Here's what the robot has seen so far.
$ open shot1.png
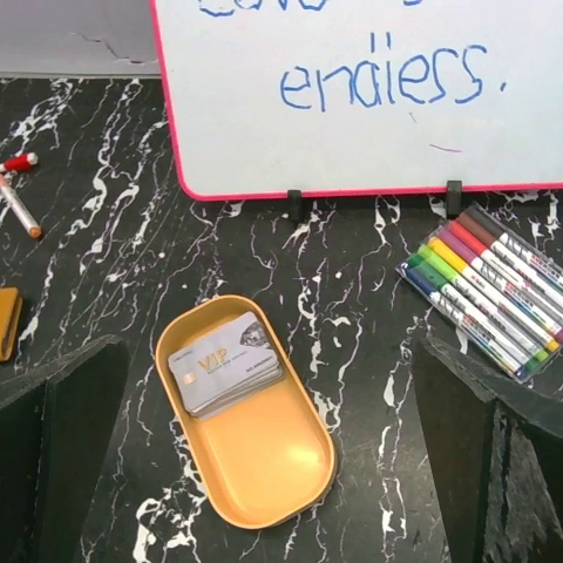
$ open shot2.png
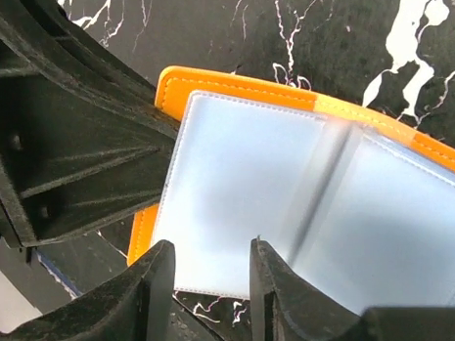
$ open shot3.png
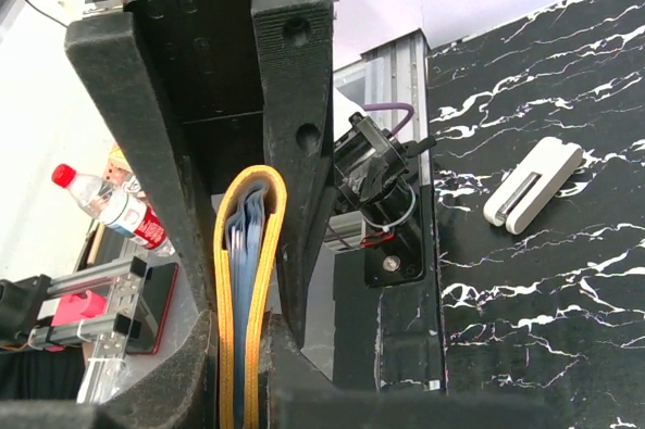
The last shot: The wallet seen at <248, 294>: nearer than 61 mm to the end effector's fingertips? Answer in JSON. {"estimate": true}
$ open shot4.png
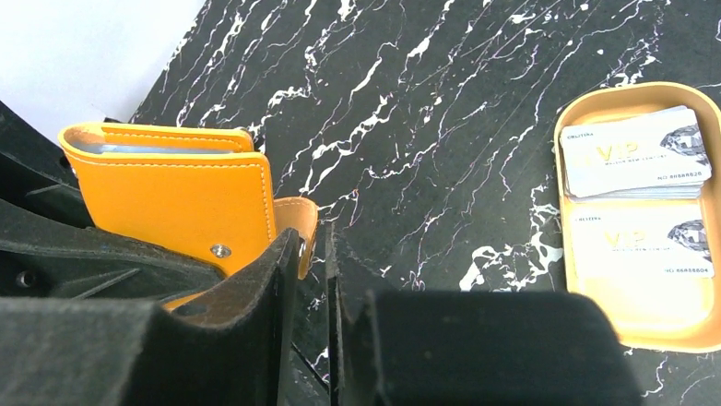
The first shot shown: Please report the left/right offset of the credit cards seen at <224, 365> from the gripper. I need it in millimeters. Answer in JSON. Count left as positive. {"left_mm": 49}
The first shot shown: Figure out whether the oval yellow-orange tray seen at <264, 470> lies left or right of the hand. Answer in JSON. {"estimate": "left"}
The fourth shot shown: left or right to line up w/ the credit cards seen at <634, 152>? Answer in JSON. {"estimate": "right"}
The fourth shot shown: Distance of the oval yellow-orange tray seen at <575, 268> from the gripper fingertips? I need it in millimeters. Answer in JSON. {"estimate_mm": 272}
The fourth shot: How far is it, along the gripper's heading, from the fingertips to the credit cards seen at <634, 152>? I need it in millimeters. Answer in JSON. {"estimate_mm": 130}
